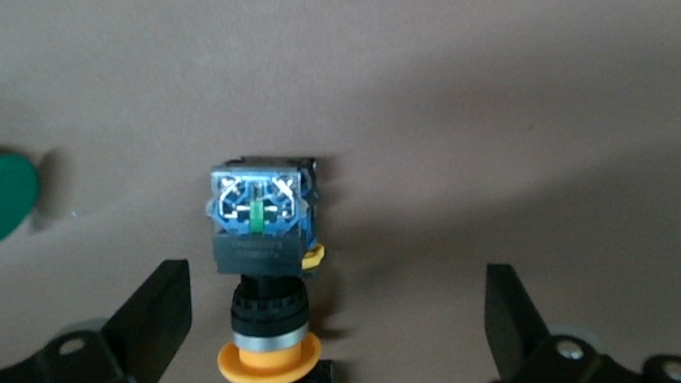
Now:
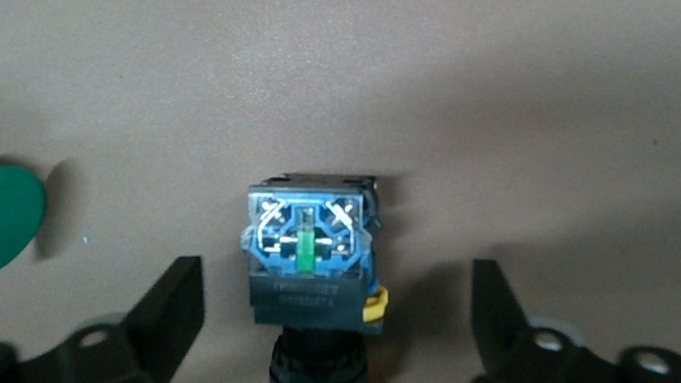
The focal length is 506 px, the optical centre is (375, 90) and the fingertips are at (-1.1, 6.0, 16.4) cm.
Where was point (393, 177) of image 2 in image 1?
[329, 158]
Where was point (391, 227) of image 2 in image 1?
[327, 197]
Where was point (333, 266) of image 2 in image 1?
[279, 227]
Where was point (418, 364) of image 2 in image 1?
[349, 304]
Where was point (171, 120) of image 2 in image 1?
[145, 114]
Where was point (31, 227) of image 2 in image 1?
[27, 205]
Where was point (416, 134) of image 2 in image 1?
[347, 124]
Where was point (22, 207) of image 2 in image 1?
[20, 189]
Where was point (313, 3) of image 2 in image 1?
[262, 18]
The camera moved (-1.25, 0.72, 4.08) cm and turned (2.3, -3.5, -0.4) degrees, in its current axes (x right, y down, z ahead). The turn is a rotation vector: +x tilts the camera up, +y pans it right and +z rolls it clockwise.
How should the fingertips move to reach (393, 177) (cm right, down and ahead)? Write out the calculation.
Same point in image 1: (329, 158)
Lens distortion: small
Corrected for the turn = (329, 158) rotated by (-2.3, 3.5, 0.4) degrees = (359, 178)
Parallax in x = 359 - 393 = -34 px
Pixels from centre = 359 - 375 = -16 px
Depth = (focal length * move right - pixels from centre * move ahead) / parallax = (506 * (-1.25) - (-16) * 4.08) / (-34) = (-632.5 - (-65.28)) / (-34) = -567.22 / (-34) = 16.7 cm
Right of the camera = (x - centre x) * depth / focal length = (393 - 375) * 16.7 / 506 = 0.6 cm
Down from the camera = (y - centre y) * depth / focal length = (177 - 90) * 16.7 / 506 = 2.9 cm
From the fingertips = (right, down, depth) - fingertips = (0.6, 2.9, 16.7) - (-1.1, 6.0, 16.4) = (1.7, -3.1, 0.3) cm
Would closing now pinch that exact spot? no
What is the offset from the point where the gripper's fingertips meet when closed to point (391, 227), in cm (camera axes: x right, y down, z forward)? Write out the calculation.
Same point in image 1: (327, 197)
Lens distortion: small
Corrected for the turn = (327, 197) rotated by (-2.3, 3.5, 0.4) degrees = (357, 218)
Parallax in x = 357 - 391 = -34 px
Pixels from centre = 357 - 375 = -18 px
Depth = (focal length * move right - pixels from centre * move ahead) / parallax = (506 * (-1.25) - (-18) * 4.08) / (-34) = (-632.5 - (-73.44)) / (-34) = -559.06 / (-34) = 16.4 cm
Right of the camera = (x - centre x) * depth / focal length = (391 - 375) * 16.4 / 506 = 0.5 cm
Down from the camera = (y - centre y) * depth / focal length = (227 - 90) * 16.4 / 506 = 4.4 cm
From the fingertips = (right, down, depth) - fingertips = (0.5, 4.4, 16.4) - (-1.1, 6.0, 16.4) = (1.6, -1.6, 0.0) cm
Would closing now pinch that exact spot? maybe
